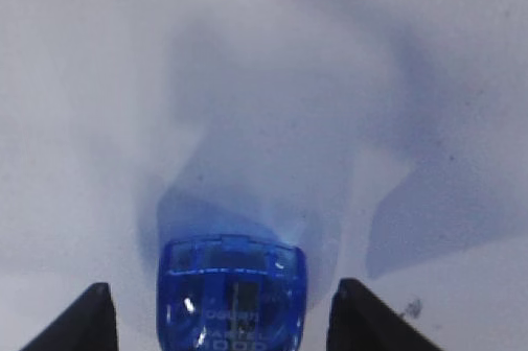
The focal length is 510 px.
**Which way, and how far, should the hand shift sideways to be centered on the blue pencil sharpener seen at [231, 313], in mm?**
right: 3 millimetres

**What vertical jog, in the gripper's own frame, puts the fingertips in line with the blue pencil sharpener seen at [231, 313], in mm?**
down: 6 millimetres

**What's the z-distance of the blue pencil sharpener seen at [231, 313] from the camera, in mm?**
124 millimetres

